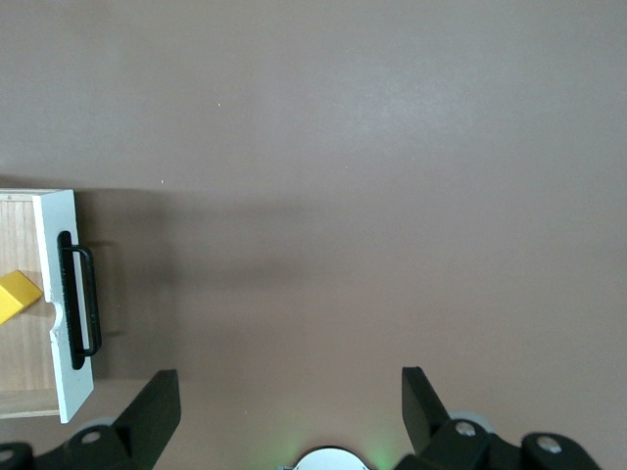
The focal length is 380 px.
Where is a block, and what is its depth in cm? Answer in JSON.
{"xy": [18, 293], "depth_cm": 51.5}
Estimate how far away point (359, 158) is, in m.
0.59
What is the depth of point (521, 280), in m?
0.63
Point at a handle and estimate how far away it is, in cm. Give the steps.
Location: (66, 249)
Edges: (64, 301), (96, 297)
Size in pixels = √((96 - 64)² + (301 - 297)²) = 32 px
Real size ≈ 4.4 cm
Distance from the camera = focal length × real size / size in pixels = 380 × 4.4 / 32 = 52.3 cm
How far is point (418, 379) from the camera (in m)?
0.13
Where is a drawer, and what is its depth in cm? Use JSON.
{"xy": [42, 382], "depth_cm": 58.4}
